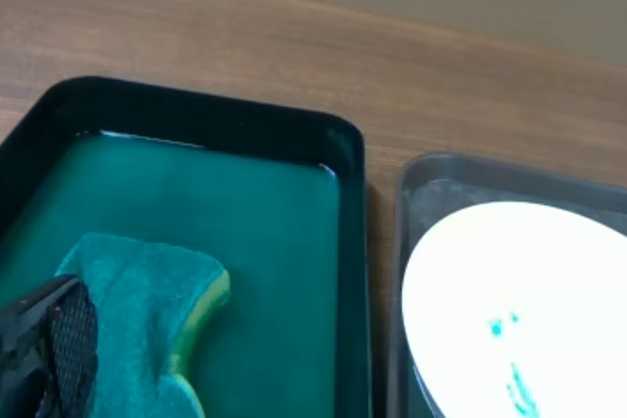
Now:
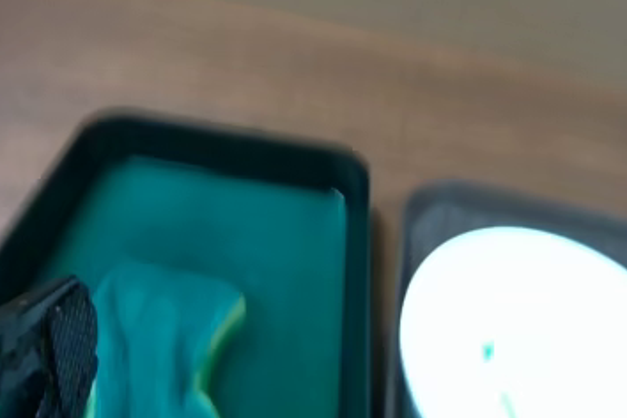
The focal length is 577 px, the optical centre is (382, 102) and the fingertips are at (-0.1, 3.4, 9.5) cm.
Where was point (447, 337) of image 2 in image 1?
[451, 310]
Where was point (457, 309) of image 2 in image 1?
[462, 283]
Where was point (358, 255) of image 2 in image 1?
[353, 230]
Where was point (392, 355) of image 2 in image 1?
[393, 332]
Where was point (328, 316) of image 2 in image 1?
[321, 292]
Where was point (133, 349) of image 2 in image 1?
[100, 326]
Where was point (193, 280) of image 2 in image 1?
[170, 254]
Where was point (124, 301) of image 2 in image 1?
[91, 276]
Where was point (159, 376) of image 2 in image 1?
[130, 354]
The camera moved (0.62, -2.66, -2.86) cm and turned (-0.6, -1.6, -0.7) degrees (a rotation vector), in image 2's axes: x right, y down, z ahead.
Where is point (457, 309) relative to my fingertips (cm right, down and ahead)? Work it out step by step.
Match in image 1: (462, 283)
Lens distortion: small
Corrected for the turn = (462, 283) rotated by (0.6, 1.6, 0.7) degrees = (476, 278)
Disparity in y = 278 - 309 = -31 px
Pixels from centre = 278 - 102 = 176 px
Depth = (focal length * move down - pixels from centre * move ahead) / disparity = (577 * (-2.66) - 176 * (-2.86)) / (-31) = (-1534.82 - (-503.36)) / (-31) = -1031.46 / (-31) = 33.3 cm
Right of the camera = (x - centre x) * depth / focal length = (457 - 382) * 33.3 / 577 = 4.3 cm
Down from the camera = (y - centre y) * depth / focal length = (309 - 102) * 33.3 / 577 = 11.9 cm
From the fingertips = (right, down, depth) - fingertips = (4.3, 11.9, 33.3) - (-0.1, 3.4, 9.5) = (4.4, 8.5, 23.8) cm
Between the fingers? no
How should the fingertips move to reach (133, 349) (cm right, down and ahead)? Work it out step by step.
Match in image 1: (100, 326)
Lens distortion: small
Corrected for the turn = (100, 326) rotated by (0.6, 1.6, 0.7) degrees = (118, 313)
Disparity in y = 313 - 349 = -36 px
Pixels from centre = 313 - 102 = 211 px
Depth = (focal length * move down - pixels from centre * move ahead) / disparity = (577 * (-2.66) - 211 * (-2.86)) / (-36) = (-1534.82 - (-603.46)) / (-36) = -931.36 / (-36) = 25.9 cm
Right of the camera ≈ -11.3 cm
Down from the camera ≈ 11.2 cm
From the fingertips = (right, down, depth) - fingertips = (-11.3, 11.2, 25.9) - (-0.1, 3.4, 9.5) = (-11.2, 7.8, 16.4) cm
Between the fingers? no
